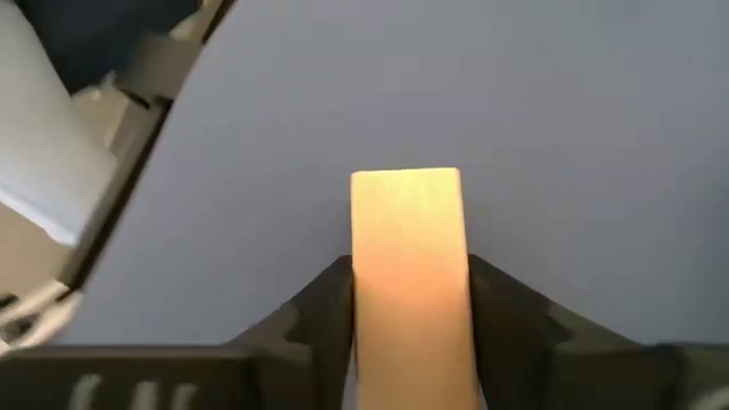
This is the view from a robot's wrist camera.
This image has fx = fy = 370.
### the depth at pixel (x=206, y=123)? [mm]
The distance between the lens and pixel (x=206, y=123) is 140 mm.

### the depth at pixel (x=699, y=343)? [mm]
The distance between the lens and pixel (x=699, y=343) is 105 mm.

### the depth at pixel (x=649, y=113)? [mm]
The distance between the lens and pixel (x=649, y=113) is 122 mm.

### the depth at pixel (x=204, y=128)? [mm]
The distance between the lens and pixel (x=204, y=128) is 139 mm.

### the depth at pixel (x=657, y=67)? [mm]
The distance between the lens and pixel (x=657, y=67) is 125 mm.

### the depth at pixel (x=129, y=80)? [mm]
The distance between the lens and pixel (x=129, y=80) is 147 mm.

